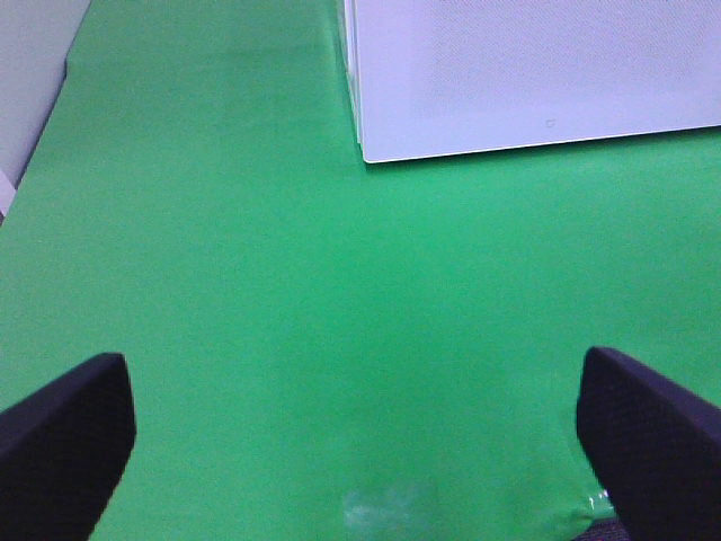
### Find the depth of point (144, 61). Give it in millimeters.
723 millimeters

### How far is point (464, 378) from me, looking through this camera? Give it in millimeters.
402 millimeters

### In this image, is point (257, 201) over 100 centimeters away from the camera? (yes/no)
no

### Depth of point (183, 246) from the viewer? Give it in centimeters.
50.5 centimeters

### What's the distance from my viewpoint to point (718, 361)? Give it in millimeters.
400 millimeters

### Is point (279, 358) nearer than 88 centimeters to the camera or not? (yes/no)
yes

